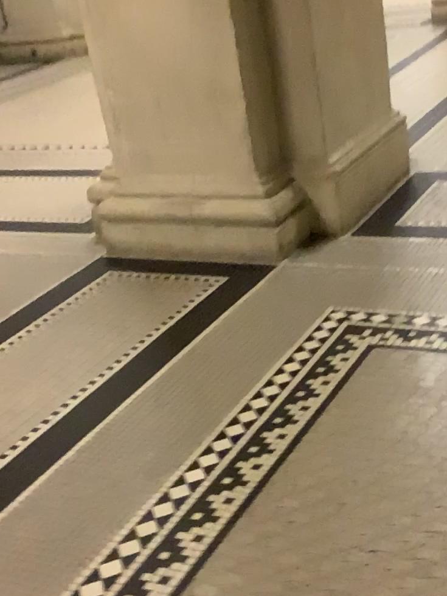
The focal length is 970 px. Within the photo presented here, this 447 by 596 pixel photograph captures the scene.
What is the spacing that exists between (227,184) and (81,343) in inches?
30.4

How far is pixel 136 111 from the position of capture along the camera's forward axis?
3309mm

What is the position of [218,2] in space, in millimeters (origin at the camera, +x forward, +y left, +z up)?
(2998, 14, 904)

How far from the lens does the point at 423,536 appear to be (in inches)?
69.5

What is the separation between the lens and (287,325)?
2.72 m

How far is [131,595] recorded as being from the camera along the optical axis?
176 centimetres

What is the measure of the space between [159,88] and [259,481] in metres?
1.64

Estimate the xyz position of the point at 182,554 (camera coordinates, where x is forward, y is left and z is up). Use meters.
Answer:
(1.85, 0.08, -0.49)

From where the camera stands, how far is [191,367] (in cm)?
258

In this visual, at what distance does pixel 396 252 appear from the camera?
3.10 meters

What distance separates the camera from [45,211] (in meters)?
4.23

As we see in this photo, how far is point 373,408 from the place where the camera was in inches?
87.0

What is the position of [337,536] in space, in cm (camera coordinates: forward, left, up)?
(181, -21, -45)

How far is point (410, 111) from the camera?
4751 millimetres
